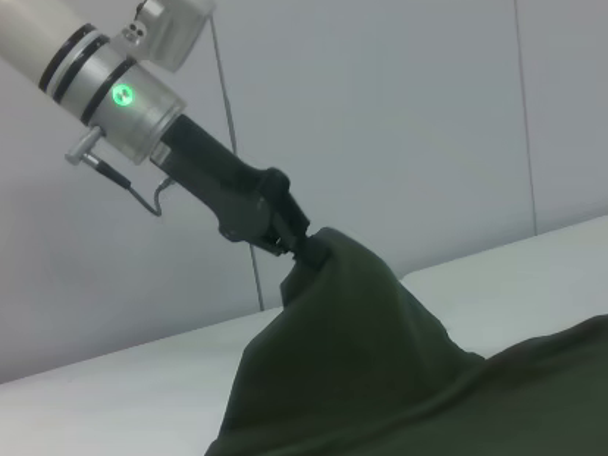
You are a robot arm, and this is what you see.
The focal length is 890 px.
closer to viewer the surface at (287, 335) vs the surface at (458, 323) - The surface at (287, 335)
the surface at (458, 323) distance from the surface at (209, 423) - 26 cm
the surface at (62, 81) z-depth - 62 cm
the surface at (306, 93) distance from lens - 98 cm
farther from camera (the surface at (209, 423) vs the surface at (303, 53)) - The surface at (303, 53)
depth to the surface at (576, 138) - 114 cm
